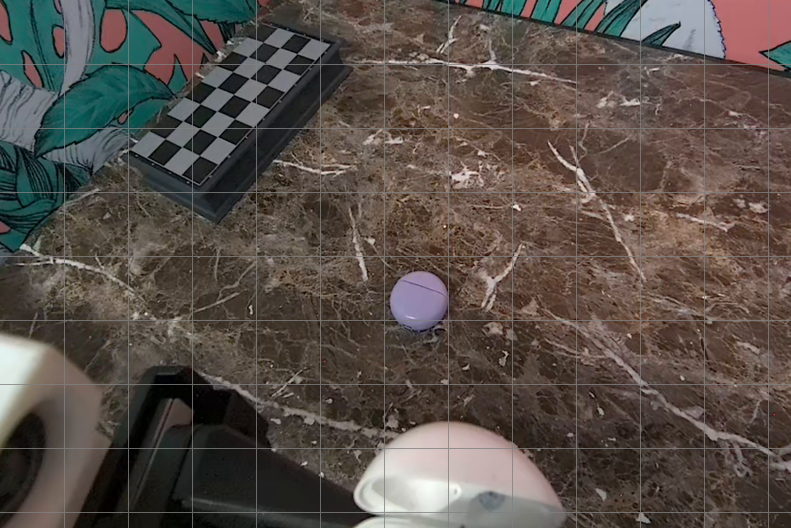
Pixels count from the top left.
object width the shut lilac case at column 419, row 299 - 5.0cm
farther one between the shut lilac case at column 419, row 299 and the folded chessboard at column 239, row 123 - the folded chessboard
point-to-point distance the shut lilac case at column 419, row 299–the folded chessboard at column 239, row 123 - 28.5cm
